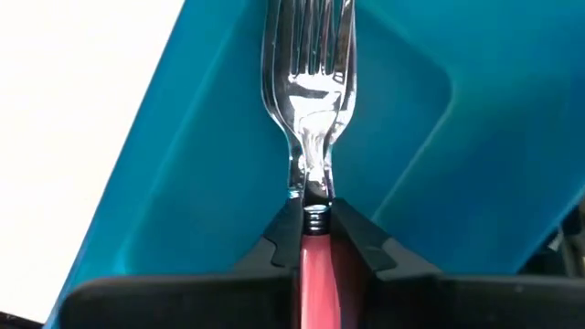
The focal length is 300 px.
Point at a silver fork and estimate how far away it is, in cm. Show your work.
Position in the image: (309, 80)
Opposite edges: (275, 101), (340, 106)
Size in pixels = sqrt((340 - 275)^2 + (106 - 101)^2) = 65 px
Real size: about 2.3 cm
Depth = focal length * real size / size in pixels = 300 * 2.3 / 65 = 10.6 cm
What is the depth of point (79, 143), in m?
0.125
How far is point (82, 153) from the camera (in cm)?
12.6
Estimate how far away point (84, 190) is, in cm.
13.2
